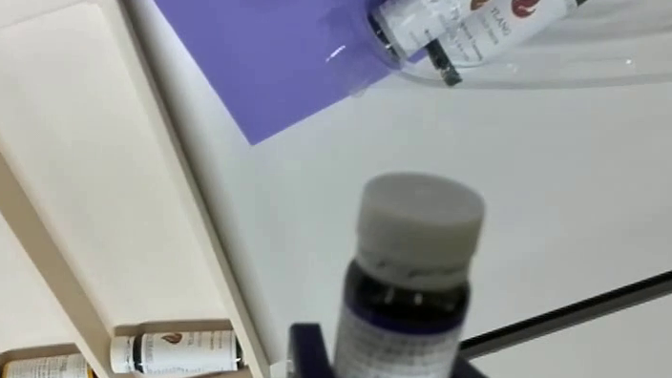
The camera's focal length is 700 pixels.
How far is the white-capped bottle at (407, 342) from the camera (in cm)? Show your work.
Physical span ≈ 2.4 cm
Opposite edges: (337, 328), (457, 352)
Apparent span = sqrt((457 - 337)^2 + (352 - 328)^2) = 122 px
Distance from the camera = focal length * physical span / apparent span = 700 * 2.4 / 122 = 13.8 cm
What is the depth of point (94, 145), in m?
0.338
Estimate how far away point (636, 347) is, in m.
0.448
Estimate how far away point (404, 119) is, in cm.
33.6
